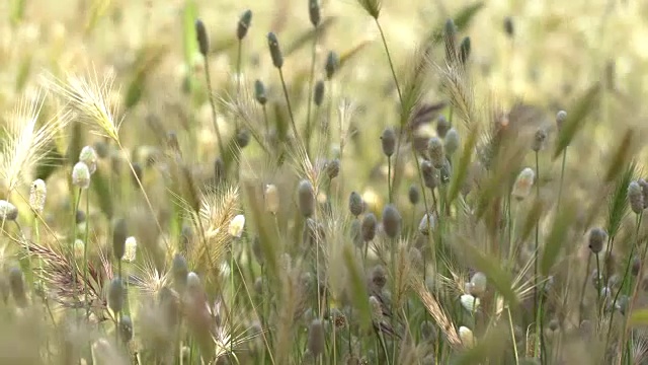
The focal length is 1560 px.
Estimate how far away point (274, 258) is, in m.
0.771
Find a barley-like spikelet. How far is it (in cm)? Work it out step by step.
Location: (90, 101)
Edges: (50, 77), (118, 129)
Apparent size = sqrt((118 - 50)**2 + (129 - 77)**2) = 86 px
Physical size ~ 4.6 cm
Distance from the camera = focal length * physical size / apparent size = 1560 * 4.6 / 86 = 83.4 cm
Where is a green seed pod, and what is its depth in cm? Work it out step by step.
Location: (119, 238)
Edges: (117, 259), (120, 218)
Apparent size = sqrt((120 - 117)**2 + (259 - 218)**2) = 41 px
Physical size ~ 2.0 cm
Distance from the camera = focal length * physical size / apparent size = 1560 * 2.0 / 41 = 76.1 cm
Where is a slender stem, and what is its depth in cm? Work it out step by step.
Location: (213, 107)
Edges: (205, 56), (222, 157)
Apparent size = sqrt((222 - 205)**2 + (157 - 56)**2) = 102 px
Physical size ~ 6.4 cm
Distance from the camera = focal length * physical size / apparent size = 1560 * 6.4 / 102 = 97.9 cm
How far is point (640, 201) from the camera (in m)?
0.827
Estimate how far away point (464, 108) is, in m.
0.846
